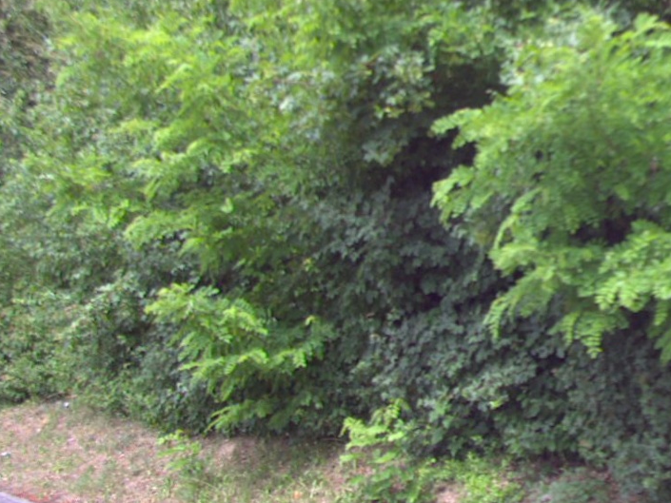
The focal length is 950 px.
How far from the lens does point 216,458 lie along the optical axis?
7150mm

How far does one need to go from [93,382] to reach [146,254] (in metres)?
2.09

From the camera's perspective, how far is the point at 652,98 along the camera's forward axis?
337 cm

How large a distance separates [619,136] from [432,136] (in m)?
1.54

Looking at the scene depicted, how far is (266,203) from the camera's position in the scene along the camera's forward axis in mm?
6304

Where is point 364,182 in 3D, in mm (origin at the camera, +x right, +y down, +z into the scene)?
(206, -441, 6376)

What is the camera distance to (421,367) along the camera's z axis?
5602 millimetres

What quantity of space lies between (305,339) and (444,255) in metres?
1.42

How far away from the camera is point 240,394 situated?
732 cm

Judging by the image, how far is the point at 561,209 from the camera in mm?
4341

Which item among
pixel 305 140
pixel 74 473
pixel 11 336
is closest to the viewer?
pixel 305 140

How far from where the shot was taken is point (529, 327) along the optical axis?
506 cm

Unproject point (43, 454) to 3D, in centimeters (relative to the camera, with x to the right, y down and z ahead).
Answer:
(-257, 180, 905)

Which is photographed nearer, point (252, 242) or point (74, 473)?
point (252, 242)

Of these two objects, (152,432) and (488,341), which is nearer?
(488,341)

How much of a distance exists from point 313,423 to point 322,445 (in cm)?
20

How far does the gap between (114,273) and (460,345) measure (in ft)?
16.8

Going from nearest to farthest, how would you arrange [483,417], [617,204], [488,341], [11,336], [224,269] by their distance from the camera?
[617,204] < [488,341] < [483,417] < [224,269] < [11,336]

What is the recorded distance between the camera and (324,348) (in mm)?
6174

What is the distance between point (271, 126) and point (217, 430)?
285cm

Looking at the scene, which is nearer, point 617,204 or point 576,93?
point 576,93

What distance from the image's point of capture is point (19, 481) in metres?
8.55

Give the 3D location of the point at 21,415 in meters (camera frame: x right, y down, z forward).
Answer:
(-3.27, 1.72, 10.82)
